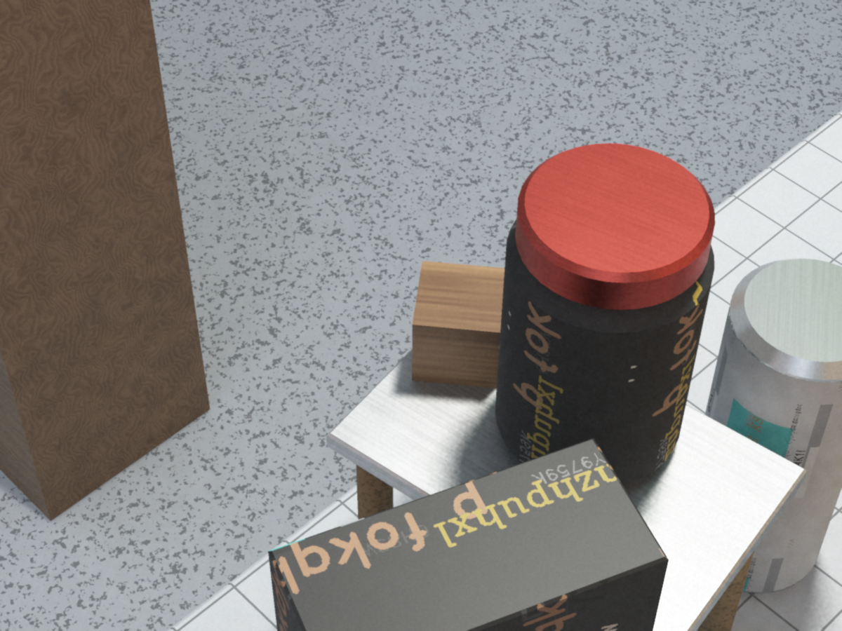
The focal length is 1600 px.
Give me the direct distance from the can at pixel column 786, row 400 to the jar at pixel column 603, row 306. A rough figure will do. 10 centimetres.
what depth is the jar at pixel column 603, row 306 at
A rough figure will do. 44 centimetres.
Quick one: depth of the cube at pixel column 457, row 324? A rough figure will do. 52 centimetres.
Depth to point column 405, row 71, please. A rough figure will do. 198 centimetres.
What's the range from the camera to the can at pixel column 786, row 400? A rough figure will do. 51 centimetres.
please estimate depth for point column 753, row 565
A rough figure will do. 58 centimetres.
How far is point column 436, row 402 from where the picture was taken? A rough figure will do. 53 centimetres.
